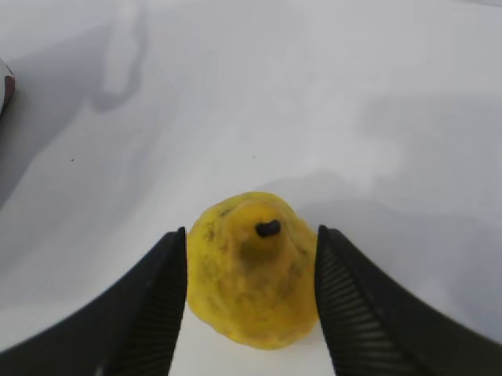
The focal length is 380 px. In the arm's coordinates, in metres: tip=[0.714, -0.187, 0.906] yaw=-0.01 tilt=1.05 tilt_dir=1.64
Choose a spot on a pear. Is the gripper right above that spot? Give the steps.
Pear: pixel (252, 274)
Where the gripper would land: (260, 291)
Error right in the image: about -0.002 m
Error up in the image: about 0.005 m
Image right, in the arm's axes = (cos(yaw), sin(yaw)) = (cos(-0.01), sin(-0.01)) = (1.000, -0.010)
Image up, in the arm's axes = (-sin(yaw), cos(yaw)) = (0.010, 1.000)
Move = error right * image right + error up * image up = -0.002 * (1.000, -0.010) + 0.005 * (0.010, 1.000) = (-0.002, 0.005) m
Target = tip + move = (0.714, -0.187) + (-0.002, 0.005) = (0.712, -0.182) m
Length of the move = sqrt((-0.002)^2 + 0.005^2) = 0.005 m
Lined up (within 0.02 m)? 0.005 < 0.02, so yes
